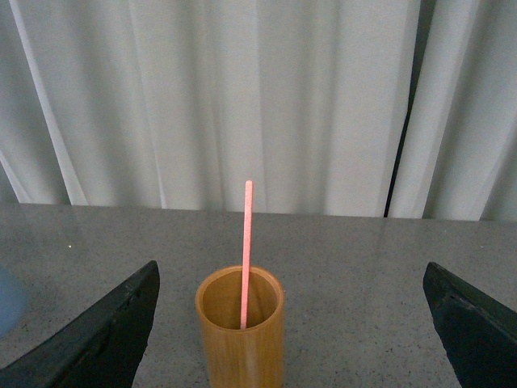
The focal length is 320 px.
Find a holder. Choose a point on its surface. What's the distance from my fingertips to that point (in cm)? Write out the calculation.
Where the fingertips would meet: at (284, 270), depth ≈ 10.0 cm
Holder: at (240, 331), depth ≈ 26.1 cm
Forward = object depth - fingertip depth = 26.1 - 10.0 = 16.1 cm
Right of the fingertips ≈ -2.3 cm
Down from the fingertips ≈ 8.6 cm
Straight-line distance = √(forward² + right² + down²) = √(16.1² + (-2.3)² + 8.6²) = 18.4 cm
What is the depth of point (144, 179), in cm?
69.2
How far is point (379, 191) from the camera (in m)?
0.609
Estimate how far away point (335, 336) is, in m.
0.403
